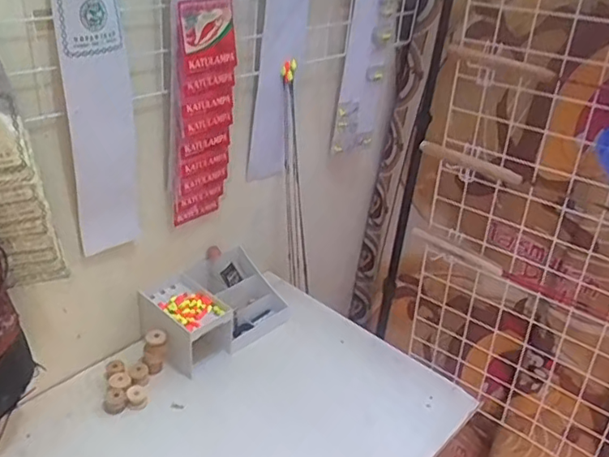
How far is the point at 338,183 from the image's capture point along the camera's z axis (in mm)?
1269

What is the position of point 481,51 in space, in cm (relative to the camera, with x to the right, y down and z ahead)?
(27.7, -27.8, 94.6)

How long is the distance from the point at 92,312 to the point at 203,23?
0.47 m

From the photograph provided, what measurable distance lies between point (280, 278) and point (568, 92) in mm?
598

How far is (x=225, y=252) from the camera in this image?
107.1 centimetres

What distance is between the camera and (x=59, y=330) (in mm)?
872

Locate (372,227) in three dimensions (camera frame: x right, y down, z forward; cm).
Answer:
(16.2, -0.1, 141.6)

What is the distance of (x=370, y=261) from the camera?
58.54 inches

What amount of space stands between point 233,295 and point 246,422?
241mm

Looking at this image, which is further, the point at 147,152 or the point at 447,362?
the point at 447,362

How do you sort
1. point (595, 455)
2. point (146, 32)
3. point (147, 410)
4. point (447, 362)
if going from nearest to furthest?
point (146, 32) → point (147, 410) → point (595, 455) → point (447, 362)

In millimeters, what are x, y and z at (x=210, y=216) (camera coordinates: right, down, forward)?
(-165, -21, 1024)

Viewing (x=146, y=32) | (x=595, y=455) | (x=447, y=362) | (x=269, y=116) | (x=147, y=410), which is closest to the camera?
(x=146, y=32)

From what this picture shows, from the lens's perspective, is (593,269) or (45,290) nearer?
(45,290)

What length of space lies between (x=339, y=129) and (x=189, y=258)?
1.304 ft

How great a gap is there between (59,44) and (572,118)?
77.3 centimetres

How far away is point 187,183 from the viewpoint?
3.000 feet

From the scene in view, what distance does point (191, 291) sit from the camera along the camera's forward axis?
1008mm

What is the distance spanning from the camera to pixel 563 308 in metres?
1.10

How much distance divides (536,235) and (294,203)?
0.45 meters

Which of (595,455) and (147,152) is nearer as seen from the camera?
(147,152)

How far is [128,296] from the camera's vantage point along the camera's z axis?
95.1 cm

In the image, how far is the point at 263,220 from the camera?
110.3cm
